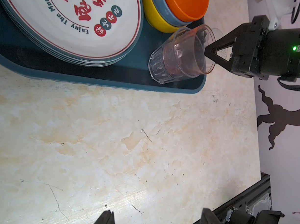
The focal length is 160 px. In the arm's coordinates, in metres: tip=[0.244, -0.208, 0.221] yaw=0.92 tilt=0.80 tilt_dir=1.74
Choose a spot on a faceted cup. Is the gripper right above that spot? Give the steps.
Faceted cup: pixel (158, 69)
Where the gripper would land: (77, 170)
Offset right in the picture ≈ 0.132 m
Offset up in the picture ≈ 0.176 m
Picture right, in the arm's axes = (cos(yaw), sin(yaw)) = (cos(0.92), sin(0.92)) = (0.606, 0.796)
Picture up, in the arm's axes = (-sin(yaw), cos(yaw)) = (-0.796, 0.606)
Move = offset right · picture right + offset up · picture up = 0.132 · (0.606, 0.796) + 0.176 · (-0.796, 0.606) = (-0.060, 0.212) m
Goal = tip + move = (0.244, -0.208) + (-0.060, 0.212) = (0.184, 0.004) m
Distance to move = √((-0.060)² + 0.212²) = 0.220 m
Lined up (within 0.02 m)? 0.220 ≥ 0.02, so no
